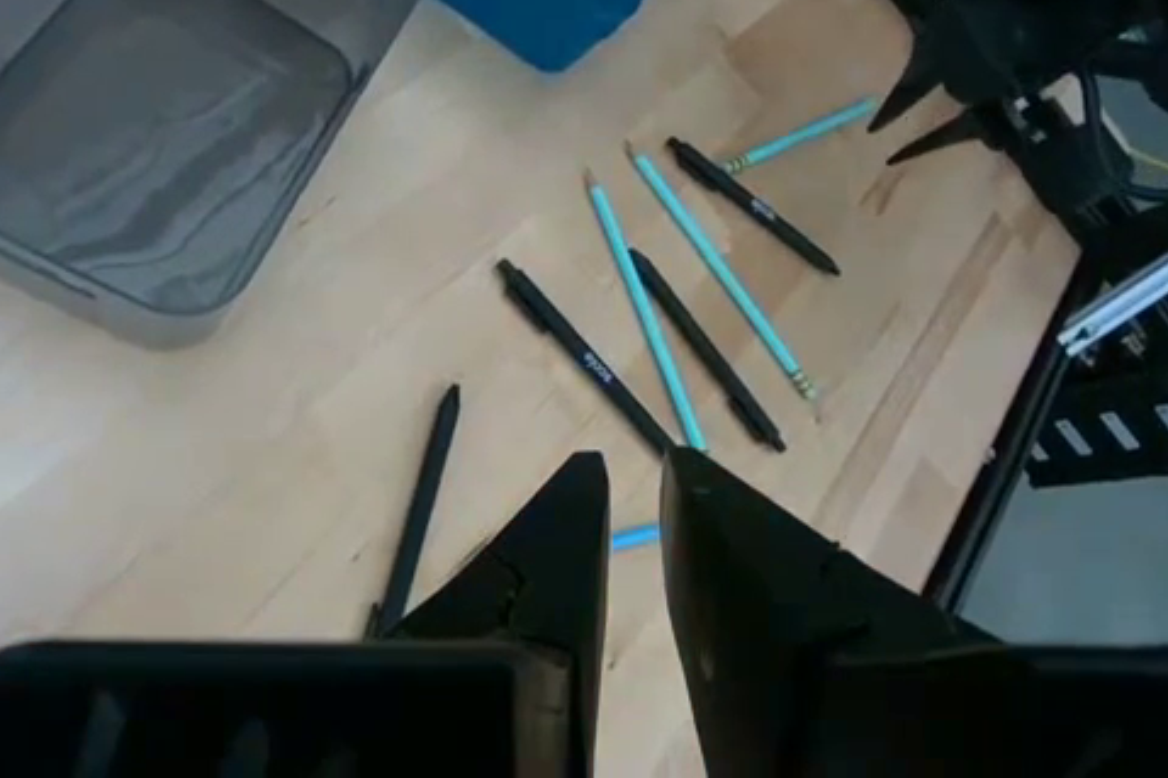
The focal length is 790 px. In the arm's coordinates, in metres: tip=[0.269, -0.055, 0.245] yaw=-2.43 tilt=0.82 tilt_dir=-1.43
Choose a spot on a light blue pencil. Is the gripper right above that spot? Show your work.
Light blue pencil: pixel (597, 193)
Spot straight below the gripper: (255, 562)
Error right in the image ≈ 0.160 m
Error up in the image ≈ 0.203 m
Image right, in the arm's axes = (cos(yaw), sin(yaw)) = (cos(-2.43), sin(-2.43)) = (-0.757, -0.653)
Image up, in the arm's axes = (-sin(yaw), cos(yaw)) = (0.653, -0.757)
Move = error right · image right + error up · image up = 0.160 · (-0.757, -0.653) + 0.203 · (0.653, -0.757) = (0.011, -0.258) m
Target = tip + move = (0.269, -0.055) + (0.011, -0.258) = (0.280, -0.313) m
Distance to move = √(0.011² + (-0.258)²) = 0.258 m
Lined up (within 0.02 m)? 0.258 ≥ 0.02, so no
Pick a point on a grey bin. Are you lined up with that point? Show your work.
Grey bin: pixel (88, 117)
Spot straight below the gripper: (255, 562)
Error right in the image ≈ -0.087 m
Error up in the image ≈ 0.182 m
Image right, in the arm's axes = (cos(yaw), sin(yaw)) = (cos(-2.43), sin(-2.43)) = (-0.757, -0.653)
Image up, in the arm's axes = (-sin(yaw), cos(yaw)) = (0.653, -0.757)
Move = error right · image right + error up · image up = -0.087 · (-0.757, -0.653) + 0.182 · (0.653, -0.757) = (0.185, -0.081) m
Target = tip + move = (0.269, -0.055) + (0.185, -0.081) = (0.454, -0.136) m
Distance to move = √(0.185² + (-0.081)²) = 0.202 m
Lined up (within 0.02 m)? 0.202 ≥ 0.02, so no
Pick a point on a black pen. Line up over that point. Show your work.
Black pen: pixel (521, 290)
Spot straight below the gripper: (255, 562)
Error right in the image ≈ 0.114 m
Error up in the image ≈ 0.135 m
Image right, in the arm's axes = (cos(yaw), sin(yaw)) = (cos(-2.43), sin(-2.43)) = (-0.757, -0.653)
Image up, in the arm's axes = (-sin(yaw), cos(yaw)) = (0.653, -0.757)
Move = error right · image right + error up · image up = 0.114 · (-0.757, -0.653) + 0.135 · (0.653, -0.757) = (0.002, -0.177) m
Target = tip + move = (0.269, -0.055) + (0.002, -0.177) = (0.271, -0.232) m
Distance to move = √(0.002² + (-0.177)²) = 0.177 m
Lined up to begin with (within 0.02 m)? 0.177 ≥ 0.02, so no
